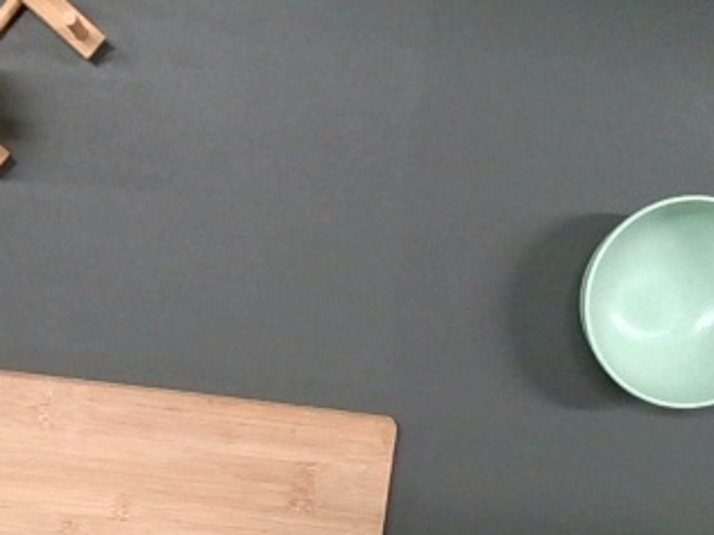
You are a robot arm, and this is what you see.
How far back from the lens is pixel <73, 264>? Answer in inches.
23.0 in
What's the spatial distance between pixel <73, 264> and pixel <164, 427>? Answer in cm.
12.7 cm
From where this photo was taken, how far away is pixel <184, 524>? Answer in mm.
587 mm
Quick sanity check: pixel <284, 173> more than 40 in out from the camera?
No
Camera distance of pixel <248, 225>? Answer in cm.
59.7 cm
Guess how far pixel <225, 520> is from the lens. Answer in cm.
59.0 cm
